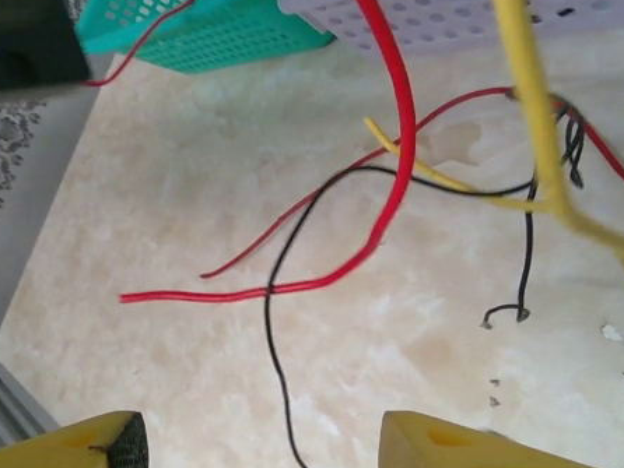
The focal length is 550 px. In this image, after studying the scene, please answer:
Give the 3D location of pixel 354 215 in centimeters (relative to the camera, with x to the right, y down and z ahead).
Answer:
(2.5, -1.1, 33.7)

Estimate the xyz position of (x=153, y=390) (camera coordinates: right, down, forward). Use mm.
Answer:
(-118, 117, 400)

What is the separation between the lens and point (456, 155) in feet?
1.003

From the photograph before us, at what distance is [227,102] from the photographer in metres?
0.471

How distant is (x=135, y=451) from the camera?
0.280 ft

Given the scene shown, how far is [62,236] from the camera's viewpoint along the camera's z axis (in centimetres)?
60.0

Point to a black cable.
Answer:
(270, 320)

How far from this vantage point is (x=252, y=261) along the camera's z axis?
381 millimetres

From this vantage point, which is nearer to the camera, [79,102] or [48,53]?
[48,53]

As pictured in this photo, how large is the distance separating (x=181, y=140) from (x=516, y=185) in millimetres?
319

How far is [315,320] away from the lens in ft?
1.076

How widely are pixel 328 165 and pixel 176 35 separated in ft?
0.506

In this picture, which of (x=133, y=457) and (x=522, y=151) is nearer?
(x=133, y=457)

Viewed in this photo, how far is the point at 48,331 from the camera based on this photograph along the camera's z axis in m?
0.540

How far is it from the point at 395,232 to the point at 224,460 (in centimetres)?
17.3

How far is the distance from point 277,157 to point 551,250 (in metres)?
0.207

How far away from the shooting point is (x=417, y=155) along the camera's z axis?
32.1 centimetres

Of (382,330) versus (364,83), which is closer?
(382,330)
